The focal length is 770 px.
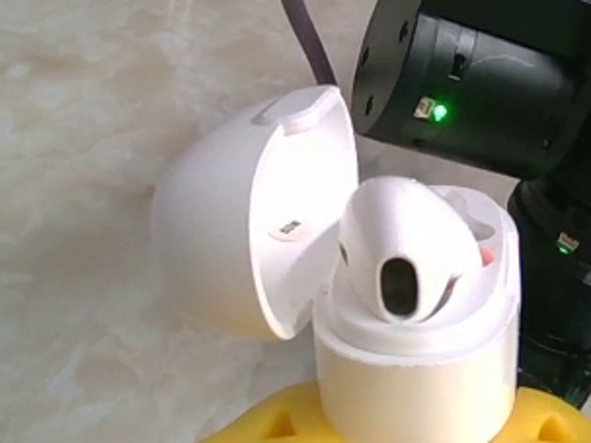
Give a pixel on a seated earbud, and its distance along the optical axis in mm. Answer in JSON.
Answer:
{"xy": [394, 256], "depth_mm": 71}

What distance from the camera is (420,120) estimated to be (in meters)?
0.21

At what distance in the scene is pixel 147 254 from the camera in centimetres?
40.8

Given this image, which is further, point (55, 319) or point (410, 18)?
point (55, 319)

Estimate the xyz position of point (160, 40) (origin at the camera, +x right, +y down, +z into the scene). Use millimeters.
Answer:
(-93, -128, 550)

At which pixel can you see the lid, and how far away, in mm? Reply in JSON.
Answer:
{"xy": [238, 217], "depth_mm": 72}

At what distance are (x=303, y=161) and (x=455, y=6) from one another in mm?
133

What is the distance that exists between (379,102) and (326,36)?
0.40 meters

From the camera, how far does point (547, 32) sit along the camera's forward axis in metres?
0.20

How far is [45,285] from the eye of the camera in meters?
0.38

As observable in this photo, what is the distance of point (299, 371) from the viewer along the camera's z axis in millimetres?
372

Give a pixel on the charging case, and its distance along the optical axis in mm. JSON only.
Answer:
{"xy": [408, 389], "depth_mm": 72}

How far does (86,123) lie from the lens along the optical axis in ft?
1.54

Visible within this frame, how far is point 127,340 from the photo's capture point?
36.9 cm

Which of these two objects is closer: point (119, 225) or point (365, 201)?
point (365, 201)

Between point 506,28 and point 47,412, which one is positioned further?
point 47,412

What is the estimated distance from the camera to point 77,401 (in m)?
0.34

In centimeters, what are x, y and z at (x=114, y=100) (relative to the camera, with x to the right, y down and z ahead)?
(-11.1, -7.6, 49.2)

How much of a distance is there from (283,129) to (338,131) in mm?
15

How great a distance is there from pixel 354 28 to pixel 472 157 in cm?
41.7
